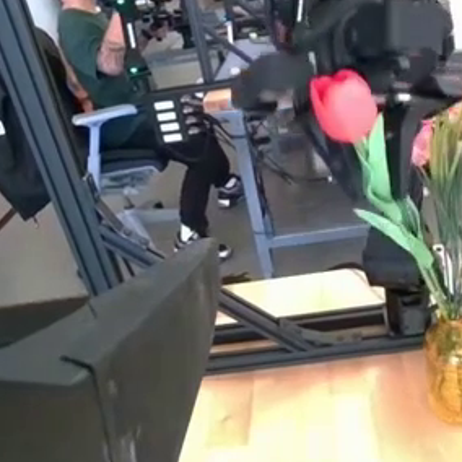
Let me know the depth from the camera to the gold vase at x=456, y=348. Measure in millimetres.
Roughly 540 mm.
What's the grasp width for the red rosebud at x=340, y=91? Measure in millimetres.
Roughly 41 mm.
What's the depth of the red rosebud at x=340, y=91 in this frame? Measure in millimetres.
Roughly 355 mm.
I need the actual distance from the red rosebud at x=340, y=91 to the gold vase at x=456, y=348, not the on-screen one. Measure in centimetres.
Roughly 32.6 cm.
